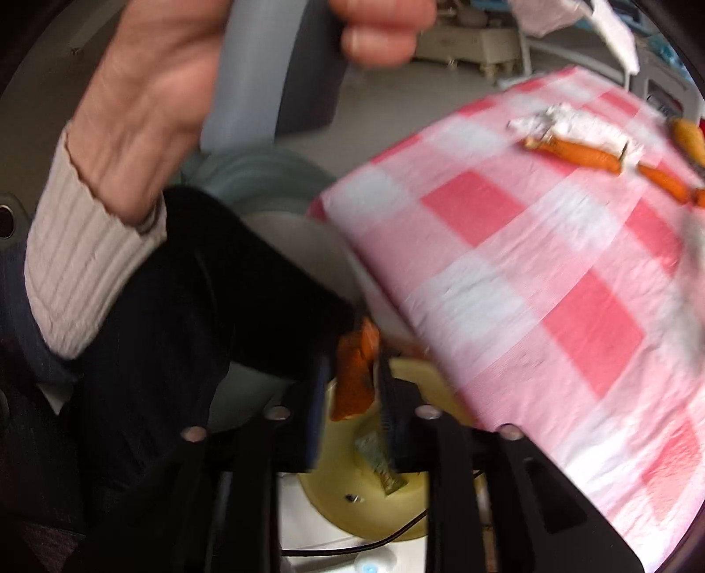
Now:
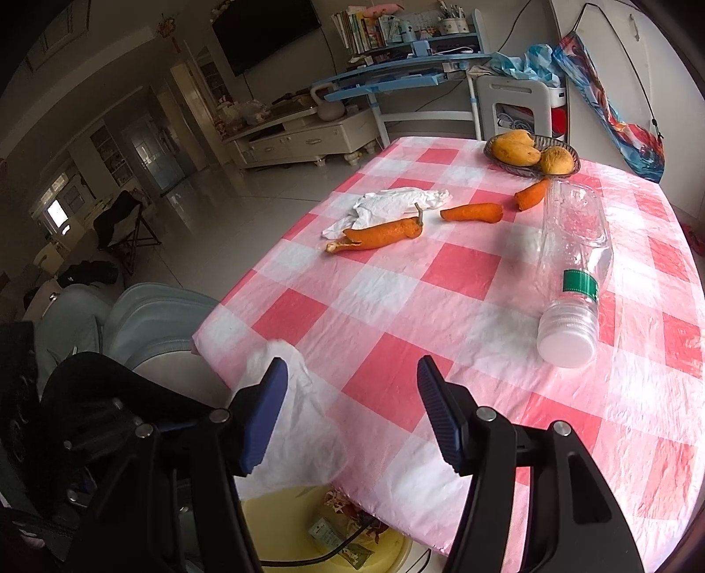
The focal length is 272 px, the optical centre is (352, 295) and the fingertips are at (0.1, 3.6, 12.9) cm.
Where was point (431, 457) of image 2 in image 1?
[606, 437]
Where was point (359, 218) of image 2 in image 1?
[556, 125]
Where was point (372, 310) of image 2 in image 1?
[578, 234]
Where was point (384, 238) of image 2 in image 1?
[588, 159]
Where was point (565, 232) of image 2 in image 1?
out of view
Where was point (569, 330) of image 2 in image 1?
out of view
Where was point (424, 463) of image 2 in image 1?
[599, 443]
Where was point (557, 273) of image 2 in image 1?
out of view
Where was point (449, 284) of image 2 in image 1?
[647, 245]
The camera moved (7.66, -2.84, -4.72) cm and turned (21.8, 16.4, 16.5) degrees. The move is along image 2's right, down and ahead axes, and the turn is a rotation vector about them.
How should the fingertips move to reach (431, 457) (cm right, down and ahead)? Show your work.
Same point in image 1: (606, 437)
Lens distortion: too large to triangulate
Depth ≈ 13.0 cm
Right of the camera ≈ 4.5 cm
Down from the camera ≈ 9.2 cm
From the fingertips = (right, down, depth) - fingertips = (4.5, 9.2, 13.0) - (0.1, 3.6, 12.9) = (4.4, 5.6, 0.1) cm
If I closed now, would that point be between the fingertips? no
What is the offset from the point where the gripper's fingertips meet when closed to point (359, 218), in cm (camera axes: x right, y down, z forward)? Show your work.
Same point in image 1: (556, 125)
Lens distortion: too large to triangulate
Depth ≈ 29.1 cm
Right of the camera ≈ 0.8 cm
Down from the camera ≈ -8.5 cm
From the fingertips = (right, down, depth) - fingertips = (0.8, -8.5, 29.1) - (0.1, 3.6, 12.9) = (0.7, -12.1, 16.2) cm
If I closed now, would that point be between the fingertips? no
